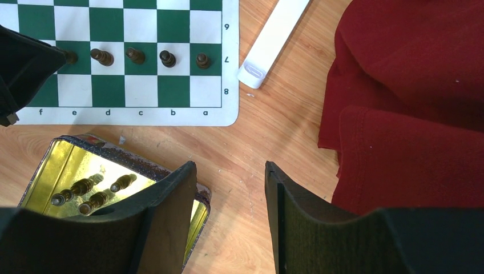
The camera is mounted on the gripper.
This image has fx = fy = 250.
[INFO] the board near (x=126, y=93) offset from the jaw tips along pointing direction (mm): 136
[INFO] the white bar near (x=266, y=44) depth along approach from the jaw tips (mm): 170
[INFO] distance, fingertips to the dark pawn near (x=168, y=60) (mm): 164
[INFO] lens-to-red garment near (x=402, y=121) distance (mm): 143
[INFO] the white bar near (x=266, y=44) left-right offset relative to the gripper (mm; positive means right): 34
